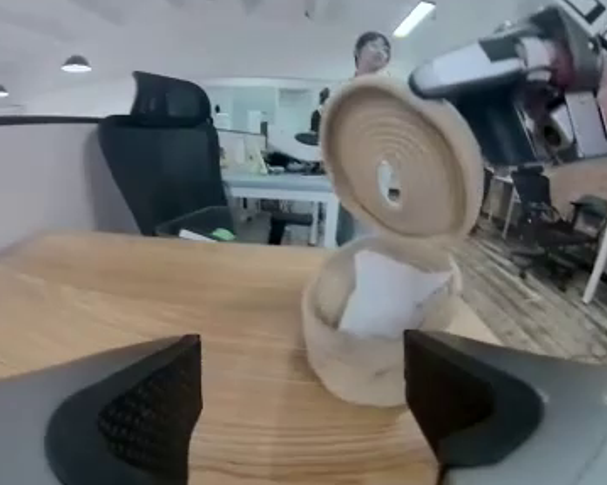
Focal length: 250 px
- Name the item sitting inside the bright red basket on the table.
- The basket is beige rather than red, and a white item that looks like a cloth or bag is inside it.
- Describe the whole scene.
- A wooden table in a bright office-like room holds a round container with a white item inside, and a robotic arm is holding up its lid. Dark gripper fingers frame the bottom of the view. Behind the table are black office chairs, a white desk and a person.
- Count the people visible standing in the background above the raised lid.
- One person.
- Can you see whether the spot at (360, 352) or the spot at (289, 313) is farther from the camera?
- The spot at (289, 313).
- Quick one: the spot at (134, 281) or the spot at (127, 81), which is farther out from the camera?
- The spot at (127, 81).
